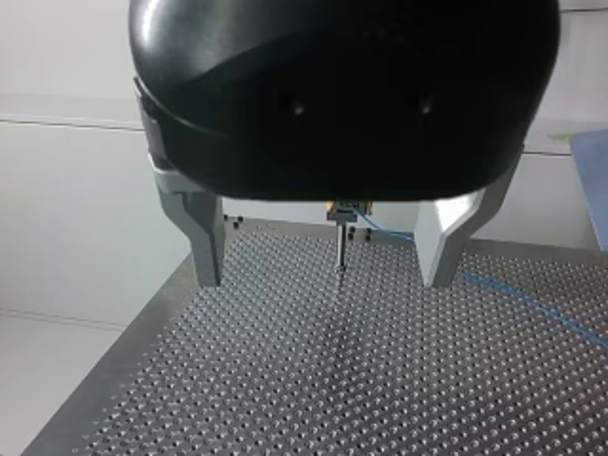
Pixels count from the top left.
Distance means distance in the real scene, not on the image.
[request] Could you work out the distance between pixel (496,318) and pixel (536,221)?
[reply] Around 79 cm
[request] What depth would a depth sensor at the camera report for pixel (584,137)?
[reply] Around 143 cm
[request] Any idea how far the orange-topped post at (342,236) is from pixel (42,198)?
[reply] Around 120 cm
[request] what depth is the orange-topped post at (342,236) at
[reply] Around 89 cm
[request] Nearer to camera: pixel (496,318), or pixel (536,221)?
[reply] Pixel (496,318)
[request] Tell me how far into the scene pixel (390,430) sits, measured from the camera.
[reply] Around 59 cm
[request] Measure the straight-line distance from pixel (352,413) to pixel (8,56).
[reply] Around 169 cm
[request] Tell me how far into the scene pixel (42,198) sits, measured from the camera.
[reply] Around 173 cm
